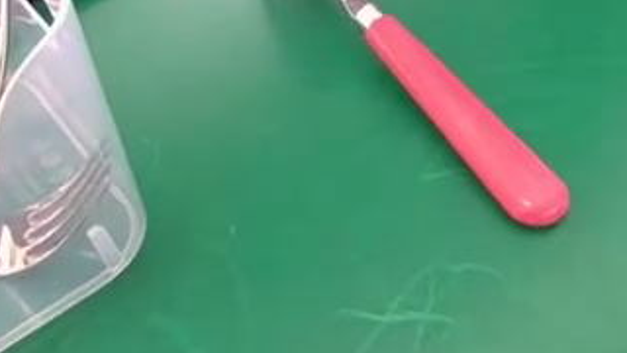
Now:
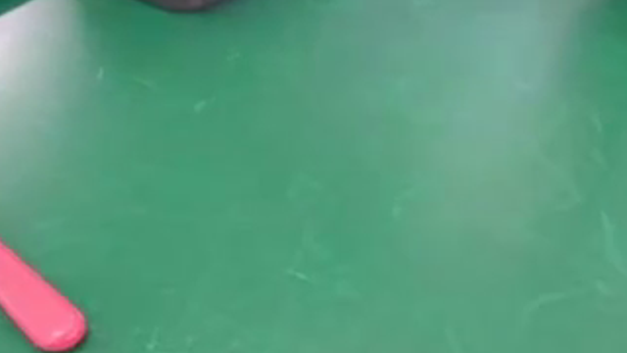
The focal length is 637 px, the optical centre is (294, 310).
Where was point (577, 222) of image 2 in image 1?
out of view
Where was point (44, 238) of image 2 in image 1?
[502, 85]
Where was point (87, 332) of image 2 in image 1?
[569, 207]
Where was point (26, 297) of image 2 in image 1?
[501, 154]
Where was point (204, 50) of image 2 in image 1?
out of view
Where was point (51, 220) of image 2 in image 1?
[510, 64]
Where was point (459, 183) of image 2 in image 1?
out of view
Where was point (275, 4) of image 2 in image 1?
out of view
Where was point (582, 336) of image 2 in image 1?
out of view
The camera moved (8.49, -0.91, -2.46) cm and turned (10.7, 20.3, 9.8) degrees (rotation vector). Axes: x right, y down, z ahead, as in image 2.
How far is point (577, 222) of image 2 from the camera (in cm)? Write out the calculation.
In image 1: out of view, so can't triangulate
Depth ~ 29.0 cm
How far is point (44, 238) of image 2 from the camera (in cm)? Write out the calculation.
In image 1: (502, 85)
Lens distortion: small
Corrected for the turn = (502, 85) rotated by (-10.7, -20.3, -9.8) degrees = (238, 208)
Disparity in x = 238 - 44 = 194 px
Pixels from centre = 238 - 294 = -56 px
Depth = (focal length * move right - pixels from centre * move ahead) / disparity = (637 * 8.49 - (-56) * (-2.46)) / 194 = (5408.13 - 137.76) / 194 = 5270.37 / 194 = 27.2 cm
